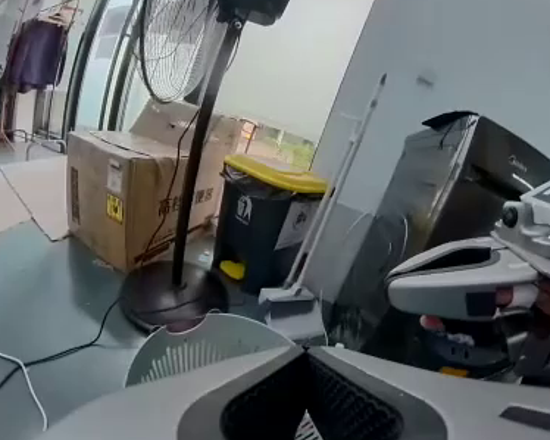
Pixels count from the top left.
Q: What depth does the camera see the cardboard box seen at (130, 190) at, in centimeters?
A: 71.7 cm.
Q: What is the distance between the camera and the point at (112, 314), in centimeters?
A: Maybe 65.4 cm.
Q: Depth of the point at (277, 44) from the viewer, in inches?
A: Estimated at 50.3 in.
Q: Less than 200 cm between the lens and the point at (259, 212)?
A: yes
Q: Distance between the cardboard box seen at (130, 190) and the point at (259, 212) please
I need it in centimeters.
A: It's about 46.3 cm.
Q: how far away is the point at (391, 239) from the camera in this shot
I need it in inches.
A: Roughly 21.4 in.
